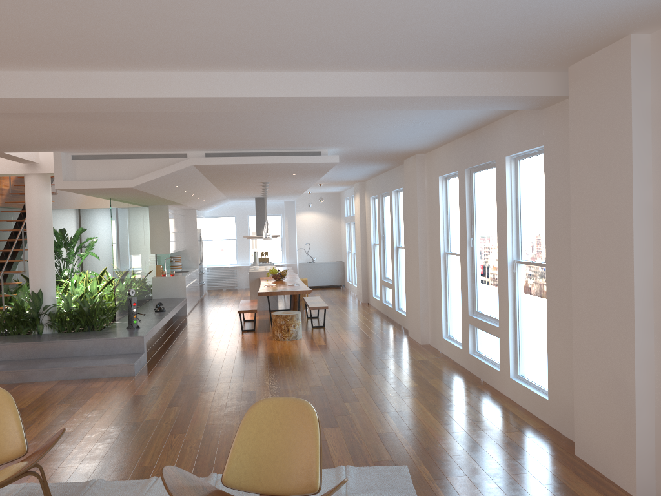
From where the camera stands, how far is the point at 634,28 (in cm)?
329

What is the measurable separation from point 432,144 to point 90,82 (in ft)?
14.4

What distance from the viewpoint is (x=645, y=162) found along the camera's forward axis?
3.43 metres

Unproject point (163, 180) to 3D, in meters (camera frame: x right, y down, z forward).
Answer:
(-2.14, -0.86, 7.33)

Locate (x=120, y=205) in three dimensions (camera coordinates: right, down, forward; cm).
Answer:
(-341, -70, 930)

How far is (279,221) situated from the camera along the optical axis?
17164 mm

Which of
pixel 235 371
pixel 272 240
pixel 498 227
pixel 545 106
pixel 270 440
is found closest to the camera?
pixel 270 440

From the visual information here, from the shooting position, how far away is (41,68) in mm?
3710

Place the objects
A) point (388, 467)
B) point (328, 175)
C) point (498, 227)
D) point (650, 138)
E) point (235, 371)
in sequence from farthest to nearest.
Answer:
point (328, 175) > point (235, 371) > point (498, 227) > point (388, 467) > point (650, 138)

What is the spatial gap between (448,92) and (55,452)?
4099 millimetres

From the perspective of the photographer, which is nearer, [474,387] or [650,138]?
[650,138]

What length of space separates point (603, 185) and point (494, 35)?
4.01 feet

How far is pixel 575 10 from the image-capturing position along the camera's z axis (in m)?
2.99

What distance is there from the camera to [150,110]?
430cm

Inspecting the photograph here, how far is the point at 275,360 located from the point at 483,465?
3910 mm

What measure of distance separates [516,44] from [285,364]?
4905 millimetres

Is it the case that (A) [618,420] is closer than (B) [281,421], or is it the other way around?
(B) [281,421]

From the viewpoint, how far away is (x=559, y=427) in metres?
4.62

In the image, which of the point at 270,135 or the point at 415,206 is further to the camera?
the point at 415,206

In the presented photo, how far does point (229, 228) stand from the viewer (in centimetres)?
1698

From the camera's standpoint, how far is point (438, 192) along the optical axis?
7.53 m

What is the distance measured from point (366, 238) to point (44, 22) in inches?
401

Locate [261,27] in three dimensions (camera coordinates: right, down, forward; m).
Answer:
(-0.37, -1.19, 3.09)
